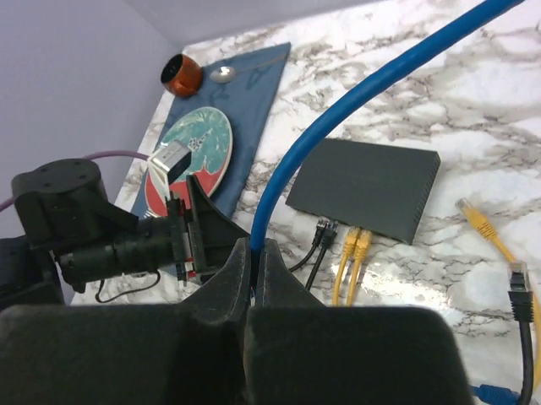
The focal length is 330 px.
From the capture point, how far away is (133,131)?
2.532 ft

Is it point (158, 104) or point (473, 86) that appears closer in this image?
point (473, 86)

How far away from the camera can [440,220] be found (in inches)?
13.35

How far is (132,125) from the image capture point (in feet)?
2.515

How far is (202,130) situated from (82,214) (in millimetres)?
355

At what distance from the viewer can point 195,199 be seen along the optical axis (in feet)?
1.085

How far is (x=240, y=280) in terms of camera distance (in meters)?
0.096

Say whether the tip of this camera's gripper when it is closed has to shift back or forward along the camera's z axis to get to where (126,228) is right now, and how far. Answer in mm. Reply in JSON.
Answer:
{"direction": "forward", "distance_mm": 176}

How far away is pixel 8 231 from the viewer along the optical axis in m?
0.614

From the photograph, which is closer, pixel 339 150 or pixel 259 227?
pixel 259 227

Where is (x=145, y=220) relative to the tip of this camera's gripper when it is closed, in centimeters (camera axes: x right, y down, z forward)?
(-12.6, -0.3, 19.7)

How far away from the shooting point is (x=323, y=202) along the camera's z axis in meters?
0.396

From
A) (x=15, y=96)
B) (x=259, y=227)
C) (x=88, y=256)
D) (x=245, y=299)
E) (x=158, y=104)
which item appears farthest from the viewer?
(x=158, y=104)

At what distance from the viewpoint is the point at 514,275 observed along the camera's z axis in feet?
0.925

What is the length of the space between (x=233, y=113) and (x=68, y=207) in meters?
0.361

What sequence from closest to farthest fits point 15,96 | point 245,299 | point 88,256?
point 245,299, point 88,256, point 15,96

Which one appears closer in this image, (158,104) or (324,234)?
(324,234)

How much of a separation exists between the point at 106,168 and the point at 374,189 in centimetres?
60.2

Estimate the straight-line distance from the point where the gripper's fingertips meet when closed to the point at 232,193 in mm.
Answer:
366

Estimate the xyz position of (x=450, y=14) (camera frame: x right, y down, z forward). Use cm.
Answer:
(22.6, -24.1, 41.6)

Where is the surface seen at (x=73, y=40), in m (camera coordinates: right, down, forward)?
(-0.396, -0.326, 0.652)

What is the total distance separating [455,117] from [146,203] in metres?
0.544

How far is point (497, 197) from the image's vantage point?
31.7cm

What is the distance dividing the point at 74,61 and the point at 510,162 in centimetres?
75.7

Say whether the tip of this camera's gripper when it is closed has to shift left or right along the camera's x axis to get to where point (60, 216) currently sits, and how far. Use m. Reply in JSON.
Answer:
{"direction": "left", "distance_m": 0.175}

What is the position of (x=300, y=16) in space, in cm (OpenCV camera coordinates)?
(4.9, -33.4, 58.4)

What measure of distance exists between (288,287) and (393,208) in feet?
0.930
